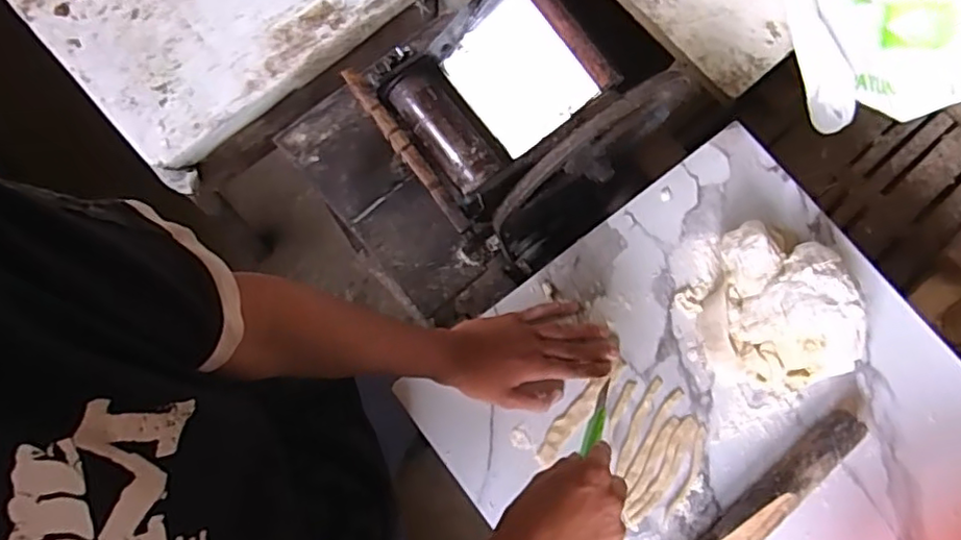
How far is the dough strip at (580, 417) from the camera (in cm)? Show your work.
Edge pixels: (621, 361), (537, 461)
Actual size ≈ 13.1 cm
Apparent size = √((621 - 537)² + (461 - 361)²) = 131 px
Focal length ≈ 630 px
Distance = focal length × actual size / apparent size = 630 × 13.1 / 131 = 63.0 cm
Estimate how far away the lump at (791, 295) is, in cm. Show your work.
Edge pixels: (774, 229), (774, 391)
Actual size ≈ 16.4 cm
Apparent size = 391 - 229 = 162 px
Distance = focal length × actual size / apparent size = 630 × 16.4 / 162 = 63.8 cm
